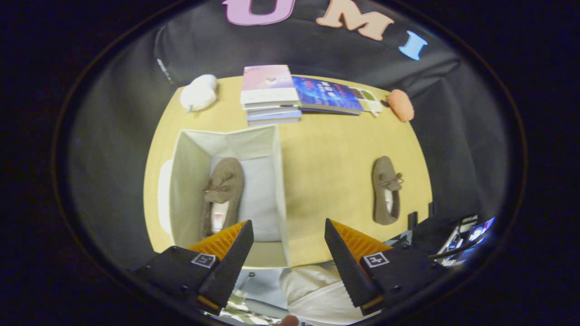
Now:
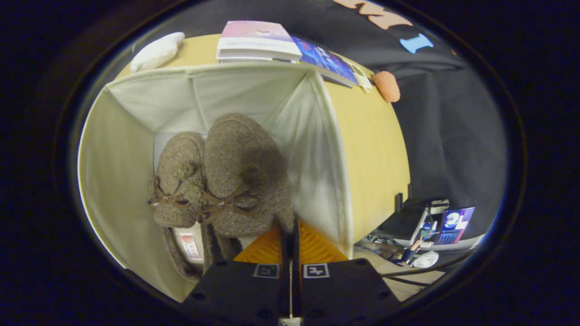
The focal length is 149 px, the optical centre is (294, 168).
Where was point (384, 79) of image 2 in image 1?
[395, 98]
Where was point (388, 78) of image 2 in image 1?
[398, 96]
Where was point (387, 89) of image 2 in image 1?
[399, 109]
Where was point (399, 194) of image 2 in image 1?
[414, 213]
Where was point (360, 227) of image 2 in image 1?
hidden
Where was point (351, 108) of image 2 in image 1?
[356, 134]
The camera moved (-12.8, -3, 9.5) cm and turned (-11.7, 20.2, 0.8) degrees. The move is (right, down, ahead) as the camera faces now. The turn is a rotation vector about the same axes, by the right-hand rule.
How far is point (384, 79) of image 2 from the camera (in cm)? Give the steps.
Match in image 1: (395, 98)
Lens distortion: too large to triangulate
Estimated depth ≈ 47.1 cm
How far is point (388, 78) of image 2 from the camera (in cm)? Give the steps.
Match in image 1: (398, 96)
Lens distortion: too large to triangulate
Estimated depth ≈ 45.8 cm
